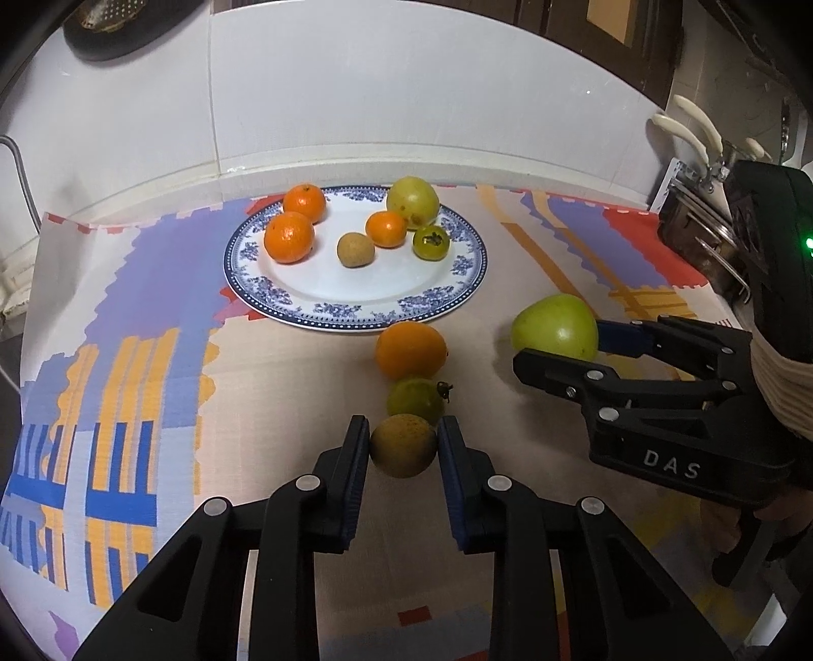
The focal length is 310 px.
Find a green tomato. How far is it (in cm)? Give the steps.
Position in the image: (430, 242)
Edge pixels: (412, 243), (449, 243)
Apparent size = 449 - 412 = 37 px
True size ~ 3.0 cm
Distance from the camera = focal length * true size / apparent size = 310 * 3.0 / 37 = 25.1 cm
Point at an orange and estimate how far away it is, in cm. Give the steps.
Position in the image: (407, 347)
Edge pixels: (375, 352), (446, 347)
Apparent size = sqrt((446 - 375)**2 + (352 - 347)**2) = 71 px
True size ~ 3.8 cm
Distance from the camera = focal length * true size / apparent size = 310 * 3.8 / 71 = 16.6 cm
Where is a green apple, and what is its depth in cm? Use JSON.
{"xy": [560, 324], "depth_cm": 13.8}
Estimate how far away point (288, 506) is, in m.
0.066
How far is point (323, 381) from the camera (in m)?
0.169
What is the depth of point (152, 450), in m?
0.125
